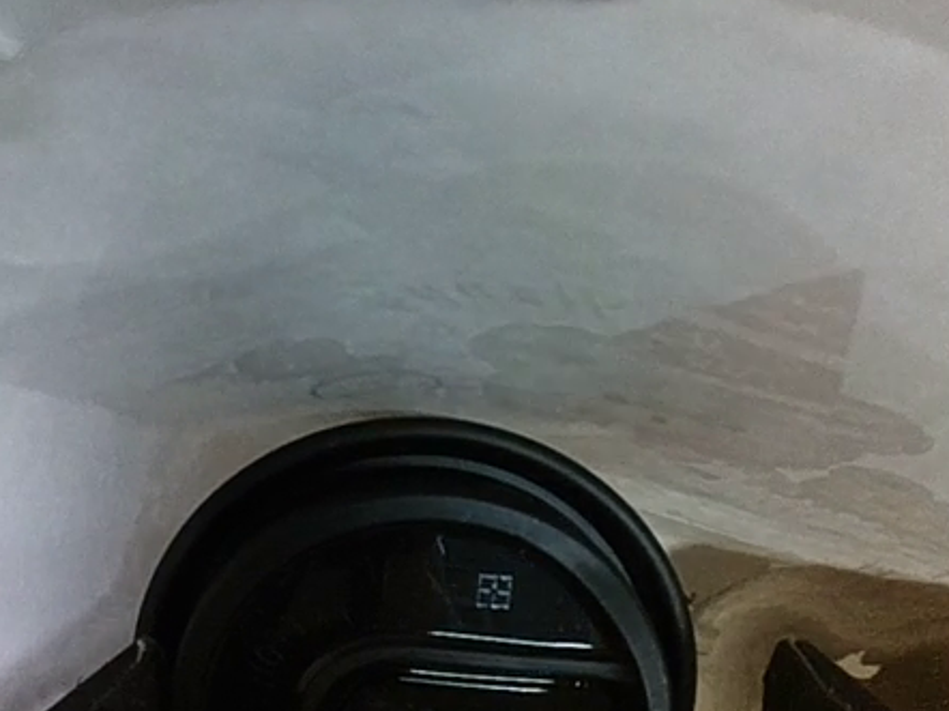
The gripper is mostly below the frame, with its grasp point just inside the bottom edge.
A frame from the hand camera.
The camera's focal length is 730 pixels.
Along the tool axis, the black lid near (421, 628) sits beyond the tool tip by one centimetre.
